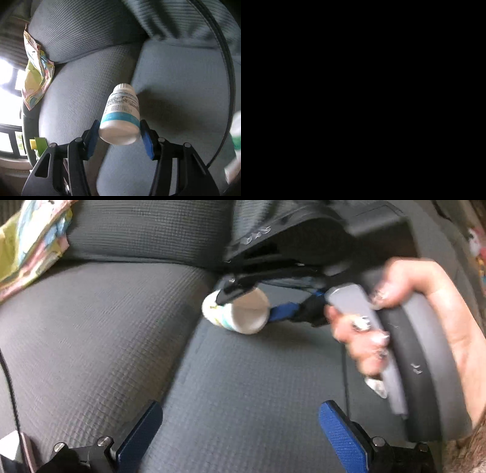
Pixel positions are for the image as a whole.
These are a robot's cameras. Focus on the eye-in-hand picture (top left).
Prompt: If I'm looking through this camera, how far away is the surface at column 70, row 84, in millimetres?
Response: 300 millimetres or so.

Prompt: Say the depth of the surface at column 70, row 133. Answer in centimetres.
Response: It's roughly 24.9 centimetres from the lens.

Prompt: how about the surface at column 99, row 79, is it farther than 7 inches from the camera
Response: yes

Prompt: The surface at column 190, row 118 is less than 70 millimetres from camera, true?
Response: no

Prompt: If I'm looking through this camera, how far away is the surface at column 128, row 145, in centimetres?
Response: Roughly 16.4 centimetres.

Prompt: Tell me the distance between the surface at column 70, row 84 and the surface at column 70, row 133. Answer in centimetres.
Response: I'd say 17.2 centimetres.

